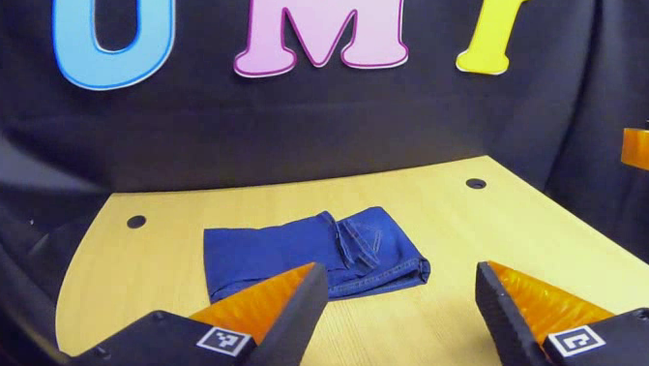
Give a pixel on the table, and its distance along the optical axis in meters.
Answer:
(405, 364), 0.377 meters

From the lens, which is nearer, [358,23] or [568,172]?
[358,23]

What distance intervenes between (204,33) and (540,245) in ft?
2.59

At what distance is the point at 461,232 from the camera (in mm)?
593

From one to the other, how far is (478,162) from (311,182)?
0.45 m

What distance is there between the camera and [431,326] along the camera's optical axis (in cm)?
42.9

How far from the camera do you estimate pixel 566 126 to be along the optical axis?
662 mm

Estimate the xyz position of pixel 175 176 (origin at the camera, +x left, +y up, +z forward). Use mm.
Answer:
(347, 1, 659)

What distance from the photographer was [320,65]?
51.6 centimetres

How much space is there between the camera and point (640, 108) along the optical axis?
0.45 metres

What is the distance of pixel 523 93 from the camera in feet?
2.00

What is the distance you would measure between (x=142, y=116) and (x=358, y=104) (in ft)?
1.47

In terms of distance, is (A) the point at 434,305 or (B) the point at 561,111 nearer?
(A) the point at 434,305

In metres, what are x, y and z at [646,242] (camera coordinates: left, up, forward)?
(-0.865, -0.265, 0.504)

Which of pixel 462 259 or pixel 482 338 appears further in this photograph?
pixel 462 259

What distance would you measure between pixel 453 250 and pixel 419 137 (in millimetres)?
298

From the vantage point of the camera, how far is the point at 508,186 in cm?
68.9

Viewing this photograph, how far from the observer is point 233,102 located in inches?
21.48
